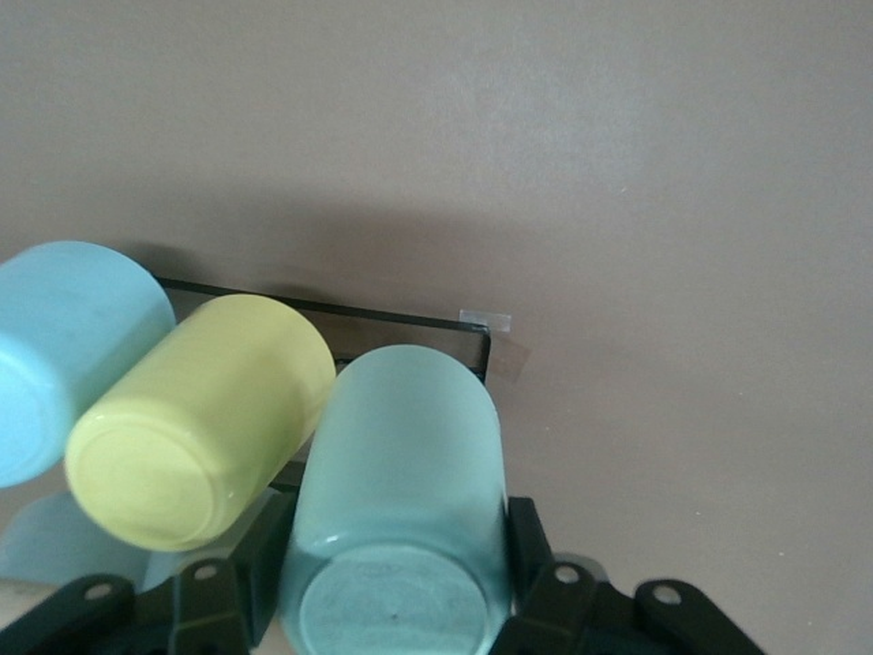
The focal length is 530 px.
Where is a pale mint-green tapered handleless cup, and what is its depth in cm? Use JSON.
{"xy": [396, 569], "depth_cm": 11.7}
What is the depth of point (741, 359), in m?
0.318
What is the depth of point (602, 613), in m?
0.107
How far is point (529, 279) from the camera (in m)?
0.306
